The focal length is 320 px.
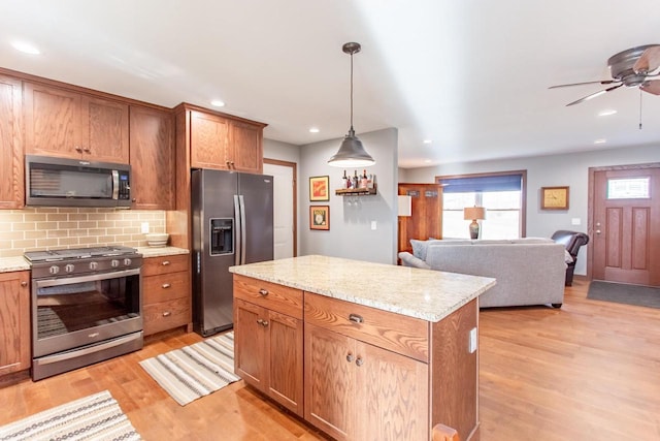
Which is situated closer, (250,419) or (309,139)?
(250,419)

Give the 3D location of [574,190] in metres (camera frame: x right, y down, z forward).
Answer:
(4.66, -0.57, 6.16)

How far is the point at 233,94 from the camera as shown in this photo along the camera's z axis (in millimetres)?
3121

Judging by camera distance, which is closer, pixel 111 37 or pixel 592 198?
pixel 111 37

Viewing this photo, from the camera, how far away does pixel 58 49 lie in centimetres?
225

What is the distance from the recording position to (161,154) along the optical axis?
3484 mm

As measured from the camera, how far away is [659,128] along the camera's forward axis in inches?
172

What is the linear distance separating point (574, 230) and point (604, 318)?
286cm

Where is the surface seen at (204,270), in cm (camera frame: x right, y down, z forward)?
(-129, 51, 333)

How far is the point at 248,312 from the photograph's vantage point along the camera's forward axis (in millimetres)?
2232

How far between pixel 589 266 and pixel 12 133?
8353mm

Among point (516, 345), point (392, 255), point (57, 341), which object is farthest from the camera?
point (392, 255)

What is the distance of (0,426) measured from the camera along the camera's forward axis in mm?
1973

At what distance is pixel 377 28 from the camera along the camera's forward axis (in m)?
1.98

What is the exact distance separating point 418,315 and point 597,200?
21.4ft

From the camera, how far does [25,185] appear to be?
8.73 ft

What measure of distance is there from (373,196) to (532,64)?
2.39 metres

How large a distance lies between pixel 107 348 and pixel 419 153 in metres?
5.69

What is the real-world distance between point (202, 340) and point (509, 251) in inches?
150

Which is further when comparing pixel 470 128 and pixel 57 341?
pixel 470 128

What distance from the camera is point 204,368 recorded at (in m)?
2.68

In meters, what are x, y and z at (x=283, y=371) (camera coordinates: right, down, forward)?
(-0.29, 0.92, 1.98)

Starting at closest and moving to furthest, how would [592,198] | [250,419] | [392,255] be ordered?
[250,419]
[392,255]
[592,198]
